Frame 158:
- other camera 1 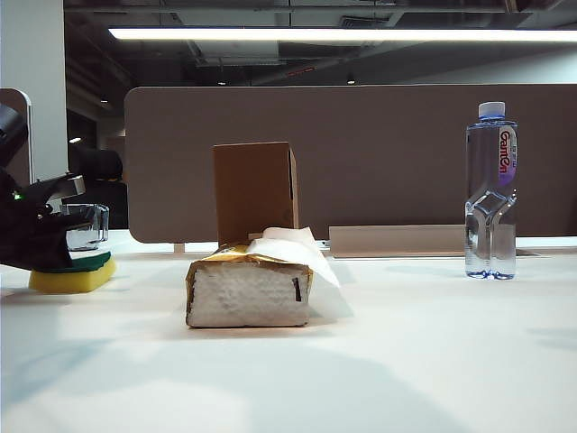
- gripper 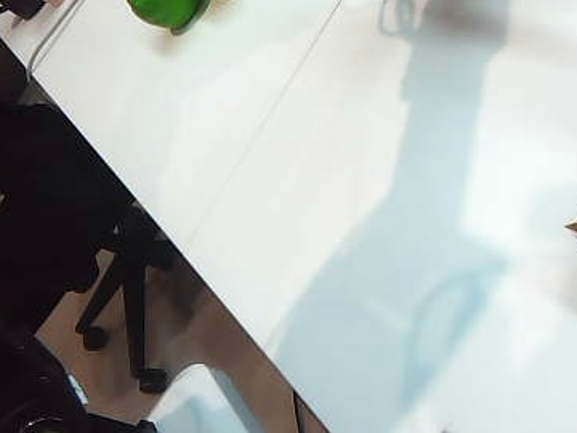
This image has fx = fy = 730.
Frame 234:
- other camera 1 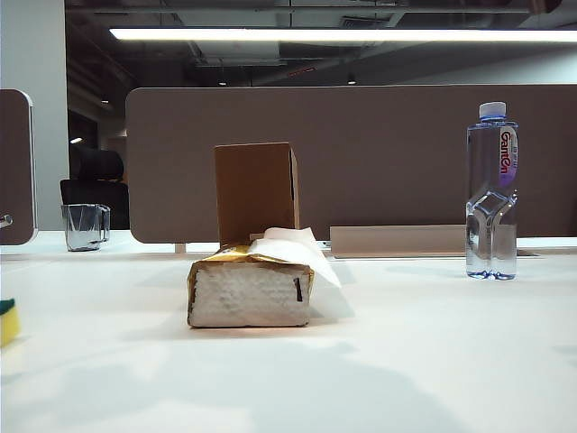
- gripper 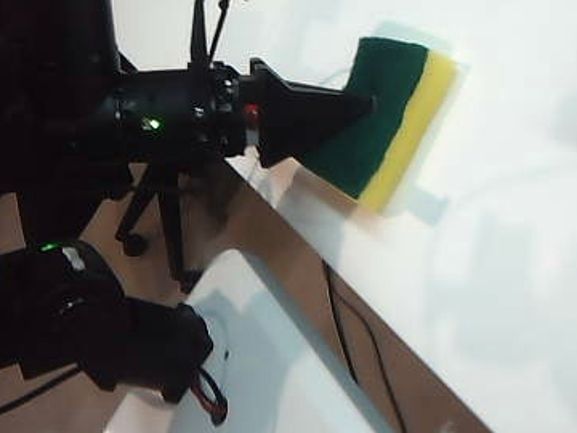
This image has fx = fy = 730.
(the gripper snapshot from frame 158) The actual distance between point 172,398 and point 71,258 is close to one hundred thirty-three centimetres.
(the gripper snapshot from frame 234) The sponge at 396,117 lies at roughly forty-five centimetres from the camera.
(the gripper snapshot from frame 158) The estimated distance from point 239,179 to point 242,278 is ten centimetres.
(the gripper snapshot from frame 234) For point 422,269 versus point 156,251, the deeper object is point 156,251.
